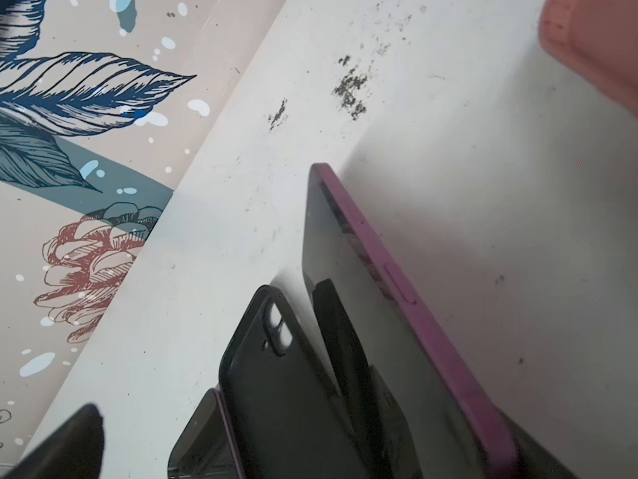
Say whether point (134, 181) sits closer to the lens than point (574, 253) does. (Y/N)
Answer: N.
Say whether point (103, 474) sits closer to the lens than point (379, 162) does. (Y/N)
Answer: N.
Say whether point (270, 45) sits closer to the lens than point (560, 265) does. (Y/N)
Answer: N.
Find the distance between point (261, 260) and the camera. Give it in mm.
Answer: 276mm.
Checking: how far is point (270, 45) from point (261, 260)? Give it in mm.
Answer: 243mm.
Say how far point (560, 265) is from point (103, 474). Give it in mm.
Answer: 422mm.
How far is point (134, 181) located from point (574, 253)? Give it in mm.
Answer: 481mm.
